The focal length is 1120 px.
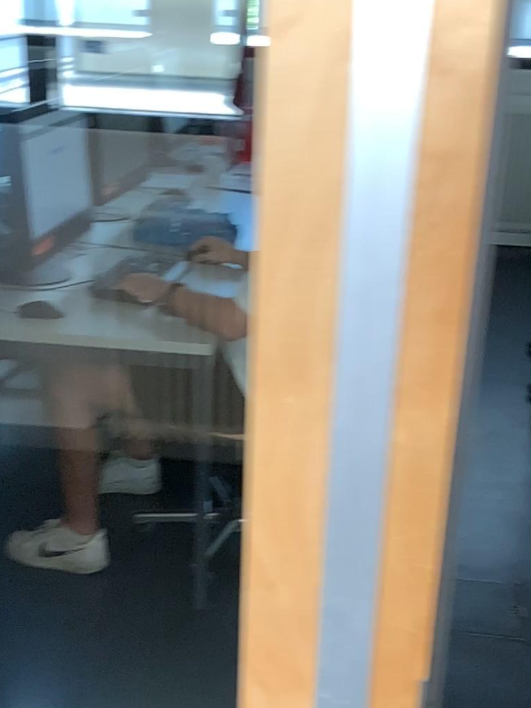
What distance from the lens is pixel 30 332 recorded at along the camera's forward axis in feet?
9.08

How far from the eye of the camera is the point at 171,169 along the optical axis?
14.6 ft

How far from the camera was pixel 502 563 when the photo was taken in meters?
3.15

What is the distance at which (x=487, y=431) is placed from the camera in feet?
13.7

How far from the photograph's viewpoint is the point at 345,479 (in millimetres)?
683

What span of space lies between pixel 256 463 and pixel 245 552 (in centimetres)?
8

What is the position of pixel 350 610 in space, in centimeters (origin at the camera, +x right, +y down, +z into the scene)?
(6, 17, 72)

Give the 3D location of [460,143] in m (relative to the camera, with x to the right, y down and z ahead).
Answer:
(0.11, -0.12, 0.62)

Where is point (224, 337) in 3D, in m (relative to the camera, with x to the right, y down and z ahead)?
(-0.10, -0.04, 2.70)

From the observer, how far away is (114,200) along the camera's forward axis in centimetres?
415

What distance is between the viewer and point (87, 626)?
2772 mm

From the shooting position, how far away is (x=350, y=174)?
0.64 metres

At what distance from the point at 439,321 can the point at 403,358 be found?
0.03 metres

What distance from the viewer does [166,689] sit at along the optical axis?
2527 mm
